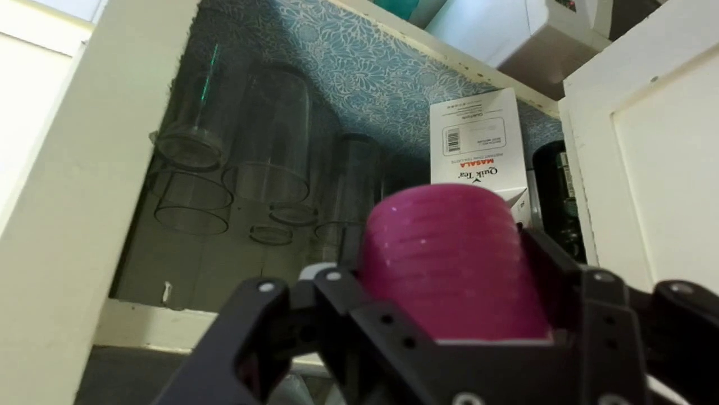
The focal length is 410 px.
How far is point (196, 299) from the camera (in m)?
0.48
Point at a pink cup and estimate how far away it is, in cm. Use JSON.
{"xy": [449, 269], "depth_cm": 13.1}
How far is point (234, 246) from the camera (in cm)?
51.8
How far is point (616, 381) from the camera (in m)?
0.07
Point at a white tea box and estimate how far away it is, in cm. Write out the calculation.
Pixel: (474, 135)
Opposite edges: (431, 167), (523, 156)
Size in the image = sqrt((523 - 431)**2 + (167 - 156)**2) = 93 px
Real size ~ 9.4 cm
Depth = focal length * real size / size in the image = 410 * 9.4 / 93 = 41.4 cm
